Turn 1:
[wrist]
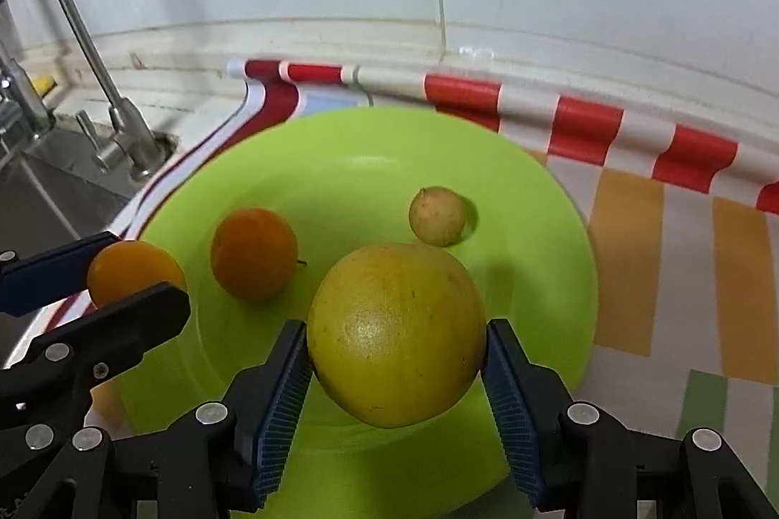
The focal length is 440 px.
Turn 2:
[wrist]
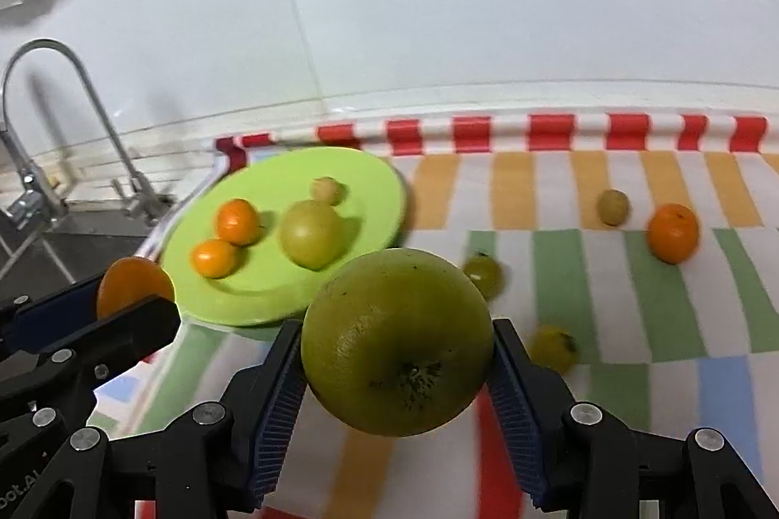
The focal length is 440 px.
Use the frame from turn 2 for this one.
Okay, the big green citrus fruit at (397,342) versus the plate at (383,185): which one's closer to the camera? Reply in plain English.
The big green citrus fruit at (397,342) and the plate at (383,185) differ in depth, and the closer of them is the big green citrus fruit.
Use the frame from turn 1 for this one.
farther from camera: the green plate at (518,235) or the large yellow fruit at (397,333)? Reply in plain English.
Between the green plate at (518,235) and the large yellow fruit at (397,333), the one lying at greater depth is the green plate.
